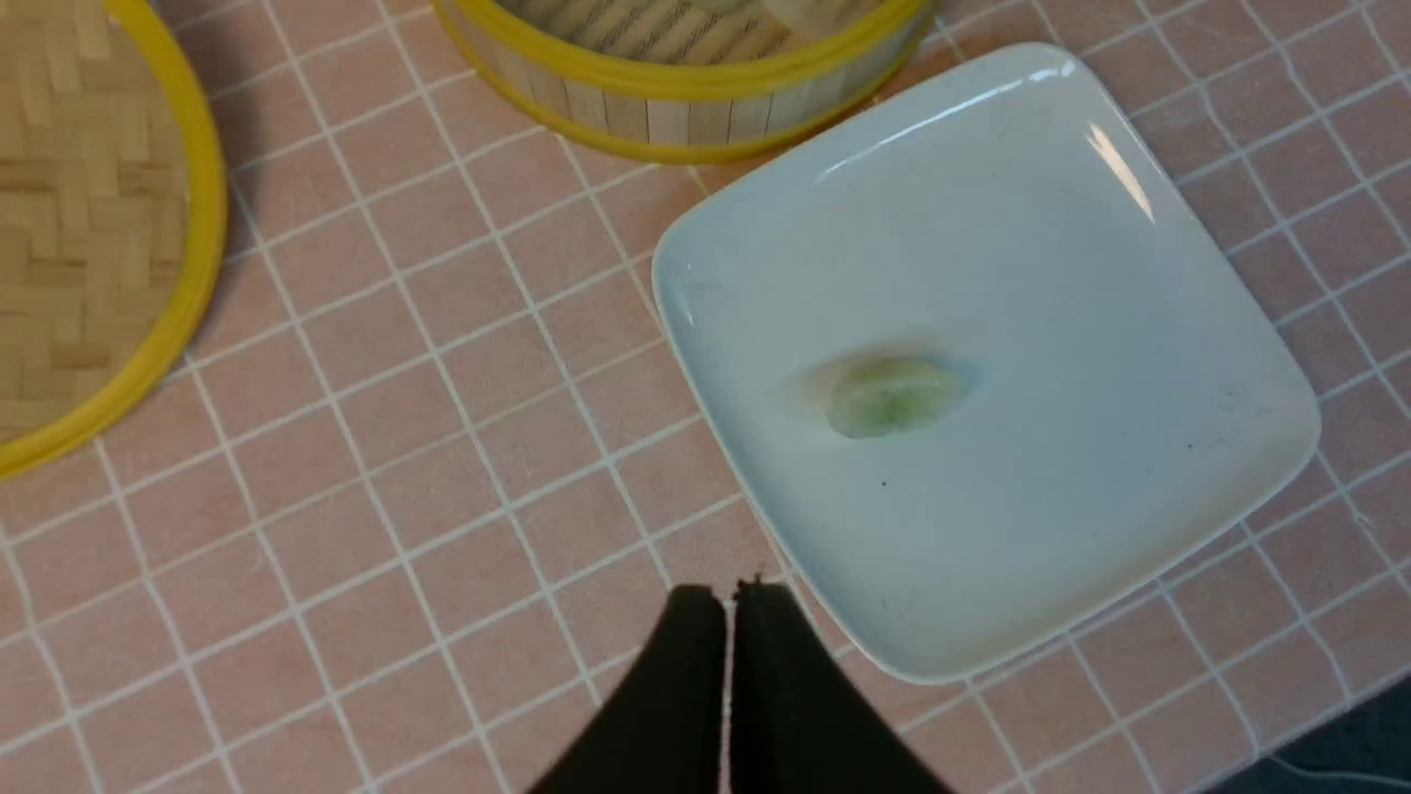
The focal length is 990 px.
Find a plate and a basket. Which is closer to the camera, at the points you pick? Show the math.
Plate: at (972, 235), depth ≈ 46.0 cm
Basket: at (674, 81), depth ≈ 39.8 cm
Compare the depths: 39.8 < 46.0
Closer: basket
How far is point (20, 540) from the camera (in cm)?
41.4
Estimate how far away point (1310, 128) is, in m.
0.485
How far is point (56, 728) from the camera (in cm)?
39.9
